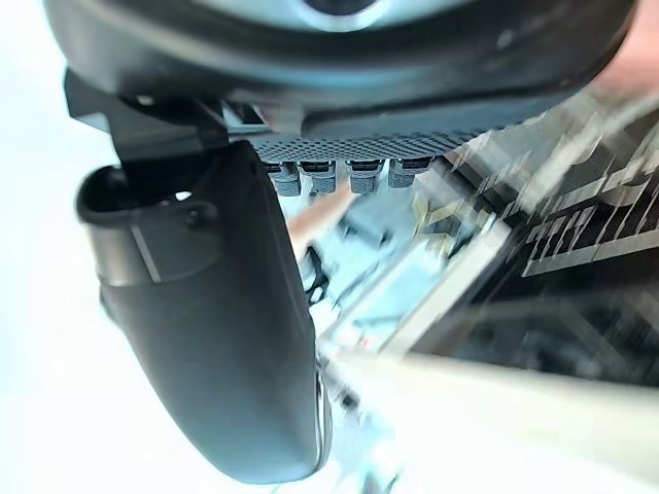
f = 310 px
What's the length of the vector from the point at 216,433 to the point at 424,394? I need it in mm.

218 mm

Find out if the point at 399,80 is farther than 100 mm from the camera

no

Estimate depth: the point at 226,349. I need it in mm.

60 mm

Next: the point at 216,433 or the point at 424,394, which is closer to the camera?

the point at 216,433

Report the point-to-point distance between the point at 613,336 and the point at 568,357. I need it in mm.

20 mm

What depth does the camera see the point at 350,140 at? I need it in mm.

74 mm

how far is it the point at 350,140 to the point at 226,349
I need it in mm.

53 mm

